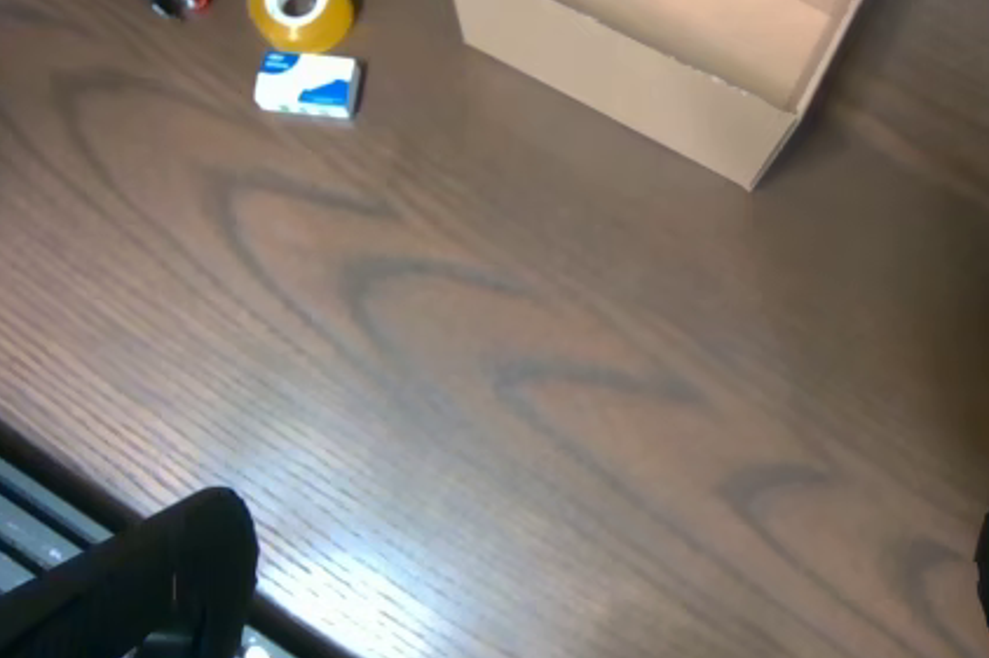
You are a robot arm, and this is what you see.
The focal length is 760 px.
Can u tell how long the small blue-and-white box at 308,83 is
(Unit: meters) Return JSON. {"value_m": 0.056}
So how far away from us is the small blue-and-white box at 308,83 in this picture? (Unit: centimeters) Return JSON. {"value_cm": 42.8}
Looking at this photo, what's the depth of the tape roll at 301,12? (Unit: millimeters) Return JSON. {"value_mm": 446}
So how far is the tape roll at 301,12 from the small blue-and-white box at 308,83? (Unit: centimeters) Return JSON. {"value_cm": 5.1}
